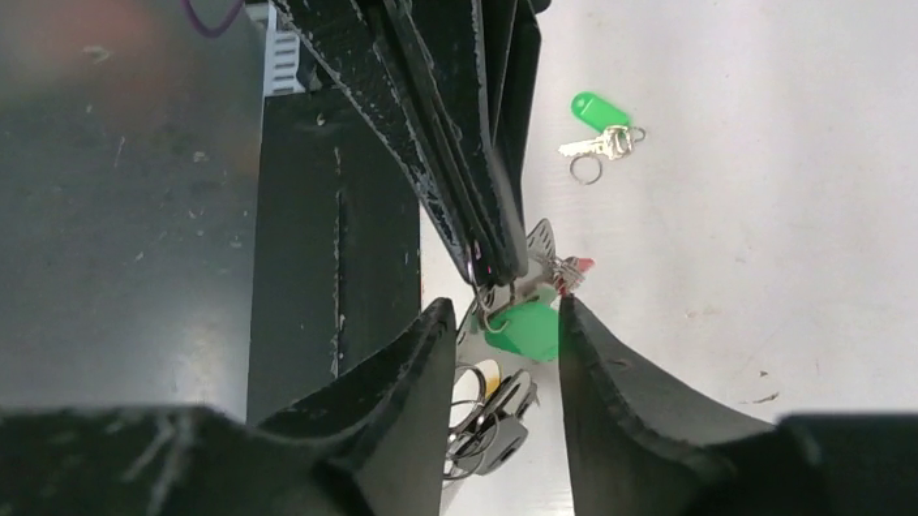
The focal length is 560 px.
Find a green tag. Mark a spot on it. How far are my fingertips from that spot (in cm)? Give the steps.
Where the fingertips would meet: pixel (507, 309), depth ≈ 14.9 cm
Green tag: pixel (593, 110), depth ≈ 41.9 cm
Forward = object depth − fingertip depth = 41.9 − 14.9 = 27.0 cm
Right of the fingertips ≈ 6.2 cm
Down from the fingertips ≈ -11.6 cm
Distance = √(forward² + right² + down²) = √(27.0² + 6.2² + (-11.6)²) = 30.0 cm
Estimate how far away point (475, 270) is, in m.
0.150
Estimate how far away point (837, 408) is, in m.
0.364
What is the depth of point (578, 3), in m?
0.444
